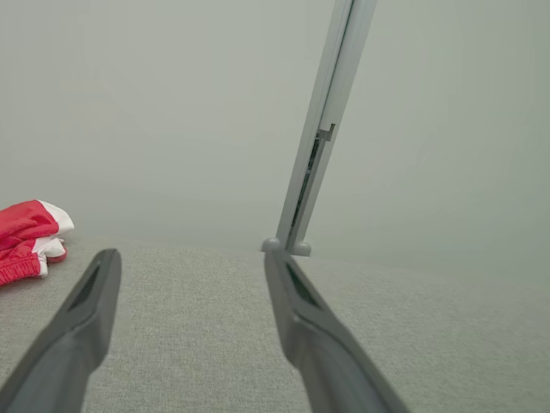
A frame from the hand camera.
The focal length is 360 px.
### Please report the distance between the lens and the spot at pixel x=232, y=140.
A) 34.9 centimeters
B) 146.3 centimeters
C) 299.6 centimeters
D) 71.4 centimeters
D

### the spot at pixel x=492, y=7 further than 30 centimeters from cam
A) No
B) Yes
B

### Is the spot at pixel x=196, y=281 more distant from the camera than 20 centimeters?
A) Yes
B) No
A

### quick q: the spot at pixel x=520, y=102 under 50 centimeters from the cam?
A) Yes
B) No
B

